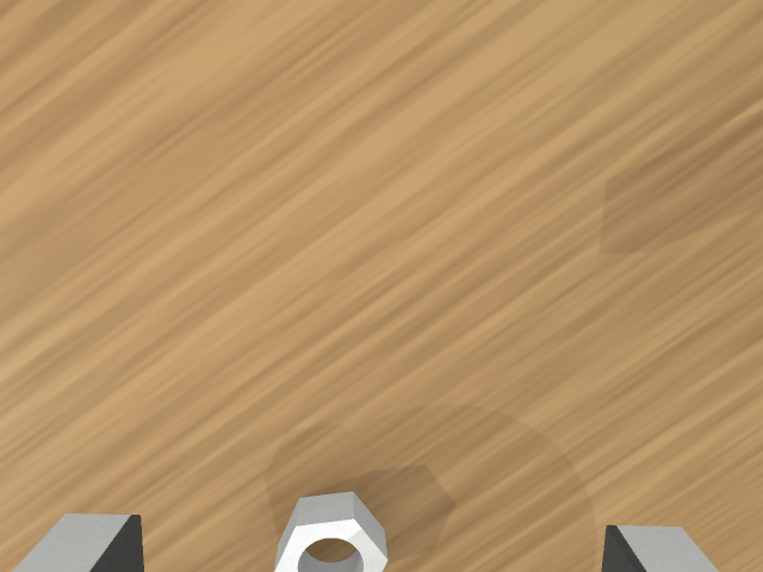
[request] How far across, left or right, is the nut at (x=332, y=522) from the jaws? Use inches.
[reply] Left by 0.4 inches
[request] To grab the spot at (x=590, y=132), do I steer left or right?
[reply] Right
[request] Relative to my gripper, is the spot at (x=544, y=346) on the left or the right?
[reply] Right
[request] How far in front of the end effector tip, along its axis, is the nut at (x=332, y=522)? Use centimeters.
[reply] Approx. 5.8 centimeters
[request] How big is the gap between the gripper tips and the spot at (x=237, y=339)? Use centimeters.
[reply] Approx. 8.0 centimeters
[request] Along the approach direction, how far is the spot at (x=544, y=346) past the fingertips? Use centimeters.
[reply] Approx. 7.5 centimeters
